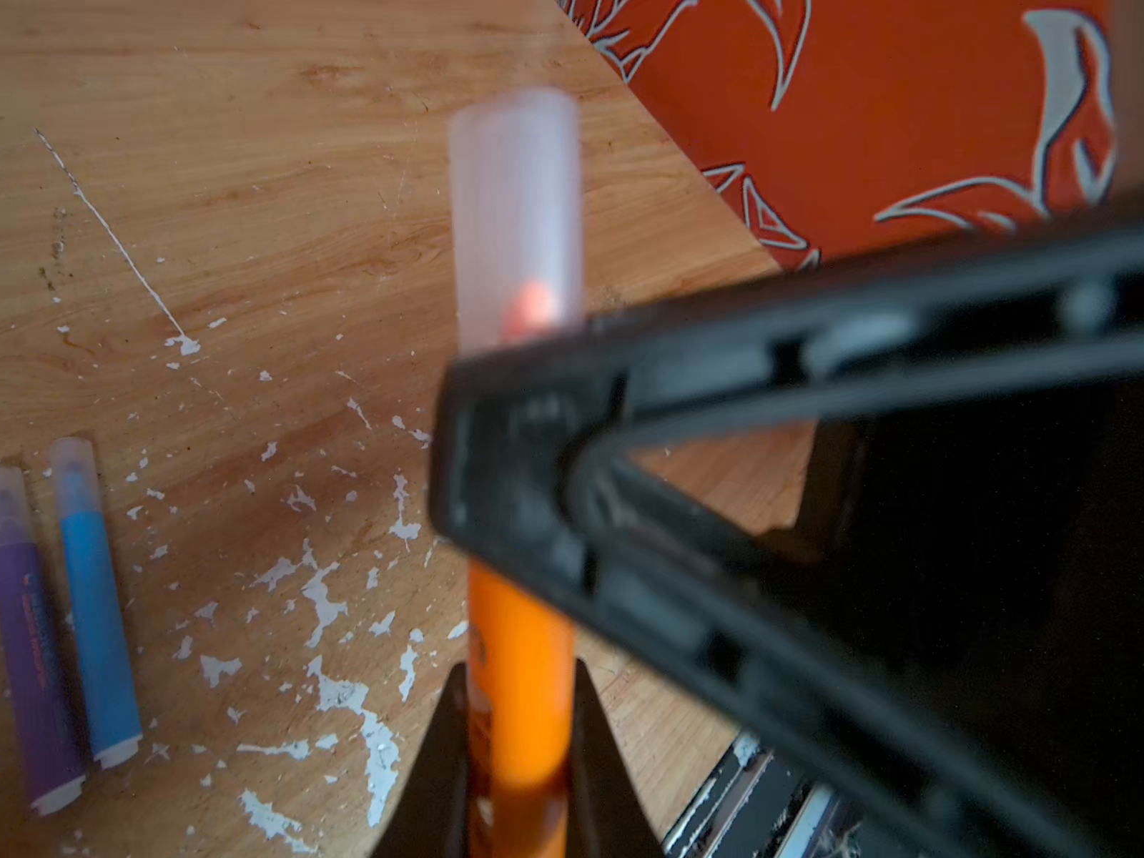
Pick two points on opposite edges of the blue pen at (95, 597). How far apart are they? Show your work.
Real span ~ 13.4 cm
Edge pixels: (71, 437), (120, 762)
Span in pixels = sqrt((120 - 71)**2 + (762 - 437)**2) = 329 px
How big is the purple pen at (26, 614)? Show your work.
Real span ~ 13.5 cm
Edge pixels: (0, 466), (60, 807)
Span in pixels = sqrt((60 - 0)**2 + (807 - 466)**2) = 346 px
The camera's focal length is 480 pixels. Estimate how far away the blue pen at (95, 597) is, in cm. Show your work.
Distance = focal length * real span / span in pixels = 480 * 13.4 / 329 = 19.6 cm
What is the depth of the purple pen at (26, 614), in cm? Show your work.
Distance = focal length * real span / span in pixels = 480 * 13.5 / 346 = 18.7 cm
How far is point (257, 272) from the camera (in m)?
0.312
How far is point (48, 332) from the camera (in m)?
0.255
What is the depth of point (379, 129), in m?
0.408
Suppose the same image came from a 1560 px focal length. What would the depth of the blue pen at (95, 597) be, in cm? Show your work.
Distance = focal length * real span / span in pixels = 1560 * 13.4 / 329 = 63.5 cm
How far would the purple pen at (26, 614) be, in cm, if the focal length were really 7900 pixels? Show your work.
Distance = focal length * real span / span in pixels = 7900 * 13.5 / 346 = 308.2 cm
